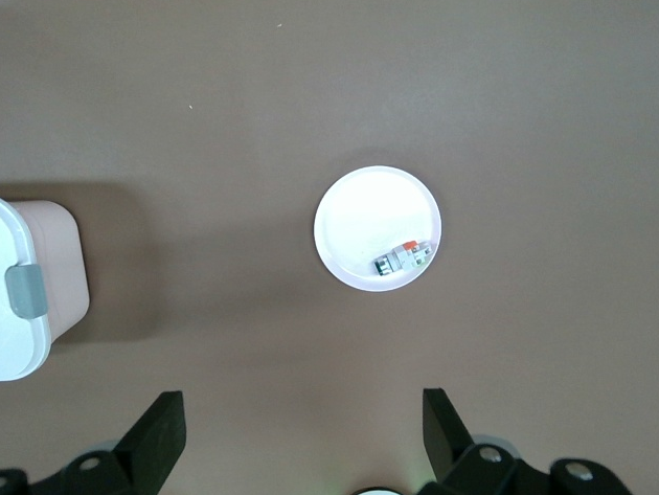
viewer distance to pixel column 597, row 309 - 62.2 centimeters
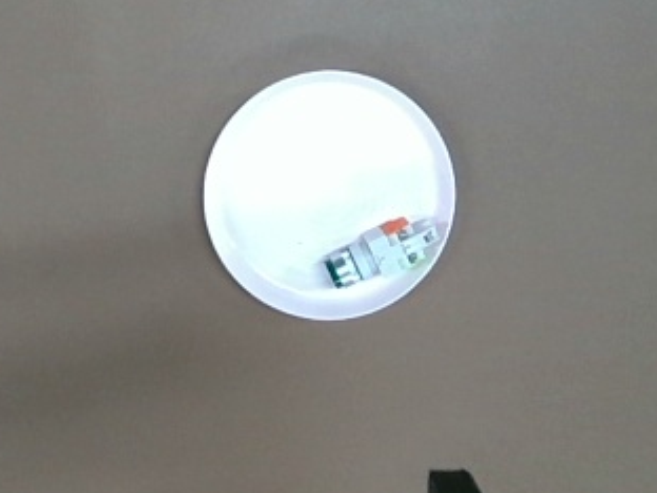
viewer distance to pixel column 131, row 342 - 62.8 centimeters
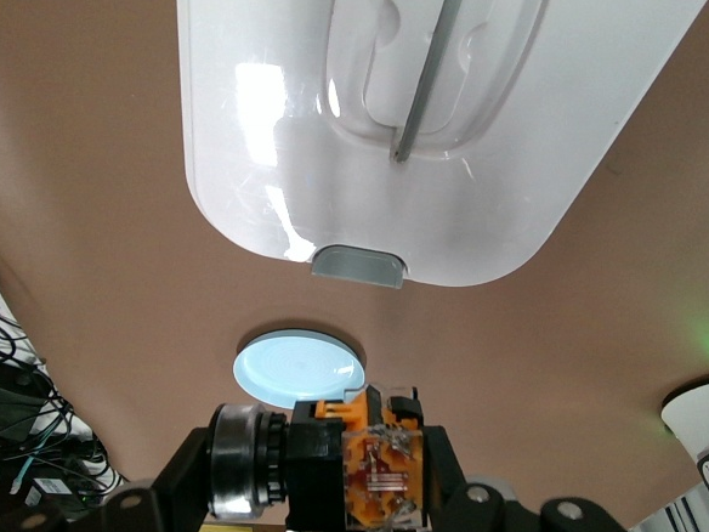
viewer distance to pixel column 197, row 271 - 54.8 centimeters
